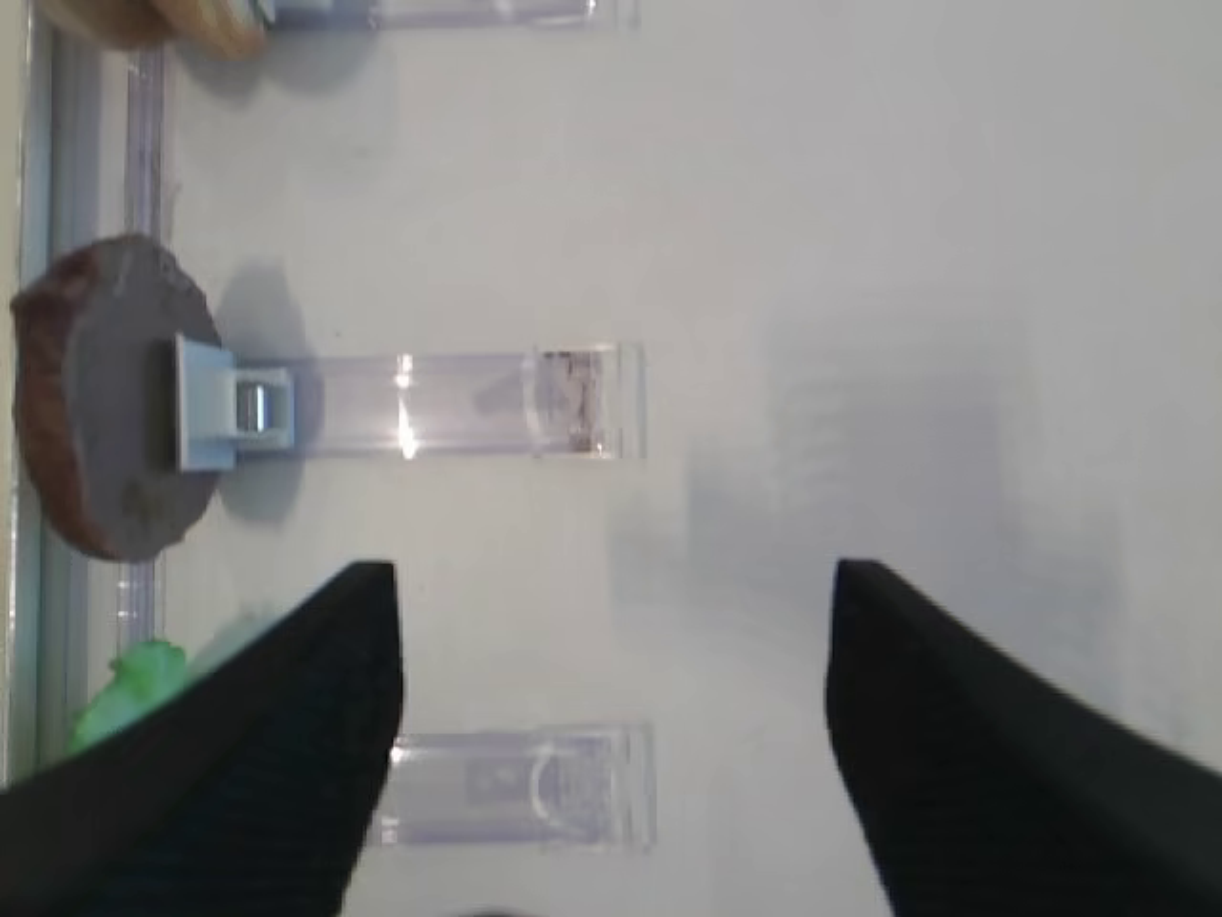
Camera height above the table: 0.316 metres
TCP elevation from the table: 0.193 metres
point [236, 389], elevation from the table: 0.035 metres
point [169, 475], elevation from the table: 0.045 metres
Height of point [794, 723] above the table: 0.000 metres
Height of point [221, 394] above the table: 0.040 metres
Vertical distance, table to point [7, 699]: 0.015 metres
